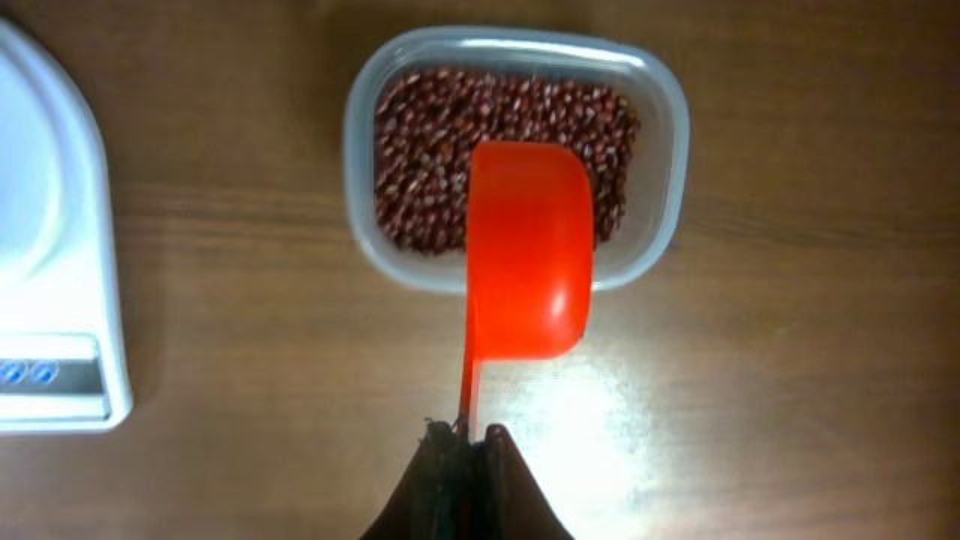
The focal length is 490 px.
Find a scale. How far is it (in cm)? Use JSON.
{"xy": [65, 387], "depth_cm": 26.5}
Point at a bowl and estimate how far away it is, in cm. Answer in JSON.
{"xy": [551, 54], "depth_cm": 21.6}
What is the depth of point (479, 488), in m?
0.077
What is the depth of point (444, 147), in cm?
23.6
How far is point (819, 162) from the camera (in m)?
0.335
